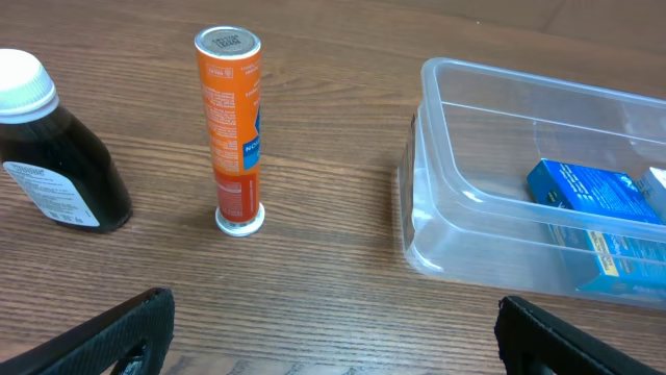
If the arm must grab whichever item is horizontally nearer the right edge of the image, which does it take, the white cap at column 28, row 95 or the orange bottle at column 227, row 45? Return JSON.
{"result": "the orange bottle"}
Is the list [the white cap at column 28, row 95, the orange bottle at column 227, row 45] already sorted by image x from largest to smallest, with x growing rightward? Return JSON.
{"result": "no"}
